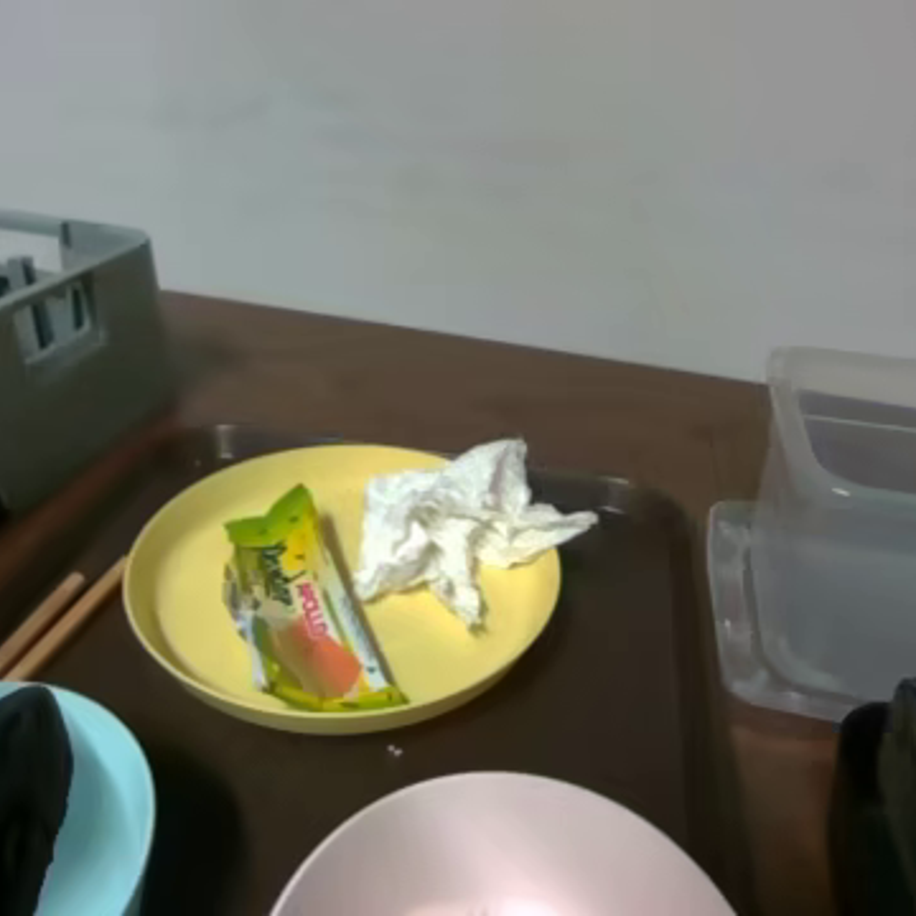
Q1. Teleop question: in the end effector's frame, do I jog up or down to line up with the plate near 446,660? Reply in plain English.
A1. You'd move down.

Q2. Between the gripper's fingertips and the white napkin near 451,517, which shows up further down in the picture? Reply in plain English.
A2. In the picture, the gripper's fingertips appear further down.

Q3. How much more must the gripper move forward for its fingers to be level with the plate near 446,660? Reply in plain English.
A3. Estimated 0.194 metres.

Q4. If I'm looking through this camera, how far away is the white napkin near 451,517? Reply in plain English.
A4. The depth is 0.378 metres.

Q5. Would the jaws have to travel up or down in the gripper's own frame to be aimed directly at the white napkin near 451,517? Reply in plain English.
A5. Move down.

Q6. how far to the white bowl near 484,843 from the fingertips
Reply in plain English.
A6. It measures 0.156 metres.

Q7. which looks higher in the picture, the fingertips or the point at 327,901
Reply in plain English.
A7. The fingertips are higher in the picture.

